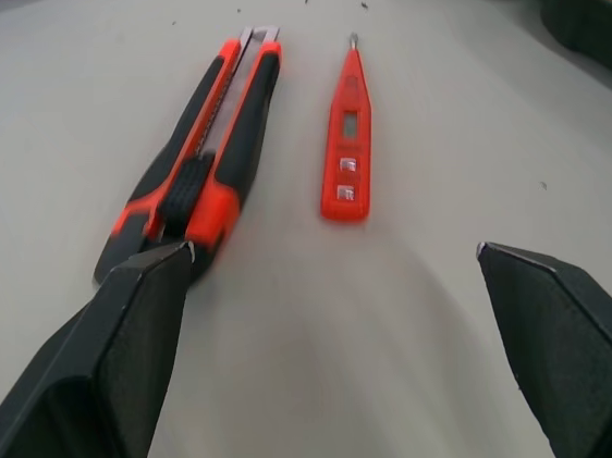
What is the distance between the camera and point (x=202, y=298), in mm? Answer in JSON. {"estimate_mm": 132}
What's the range from the camera to point (x=108, y=304), in mm? Answer in JSON. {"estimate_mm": 67}
What is the distance between the camera and point (x=259, y=294), in mm? Answer in JSON. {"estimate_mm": 133}
Is point (x=407, y=347) less than 60 mm out from the lens? Answer in JSON. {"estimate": false}
How far is point (x=407, y=347) located from point (x=202, y=298), in mm? Answer in JSON. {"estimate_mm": 63}
For this image, determine the depth of point (x=387, y=301). Give it in mm. Answer in JSON. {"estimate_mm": 131}
What is the true 3D distance from point (x=387, y=301) to point (x=395, y=399), in mm? Answer in JSON. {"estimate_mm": 29}
What distance is point (x=553, y=287) from the camera at, in mm? Answer in JSON. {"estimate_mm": 74}
